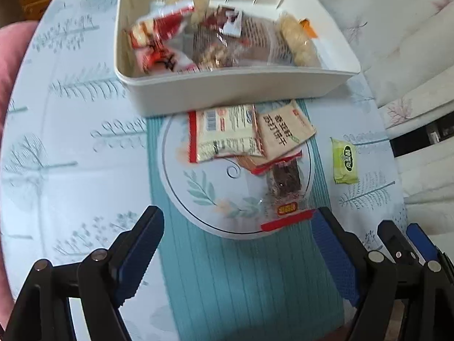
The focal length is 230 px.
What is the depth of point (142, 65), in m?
0.210
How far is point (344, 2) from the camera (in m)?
0.429
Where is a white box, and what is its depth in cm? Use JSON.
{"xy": [186, 91], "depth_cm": 21.5}
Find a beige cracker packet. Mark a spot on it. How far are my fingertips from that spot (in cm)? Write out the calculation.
Where the fingertips would meet: pixel (235, 209), depth ≈ 13.1 cm
Beige cracker packet: pixel (221, 131), depth ≈ 25.4 cm
Ahead = object depth − fingertip depth = 25.4 − 13.1 = 12.3 cm
Right of the fingertips ≈ -1.6 cm
Down from the fingertips ≈ -5.6 cm
Distance = √(ahead² + right² + down²) = √(12.3² + (-1.6)² + (-5.6)²) = 13.6 cm
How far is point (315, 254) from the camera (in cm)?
26.3
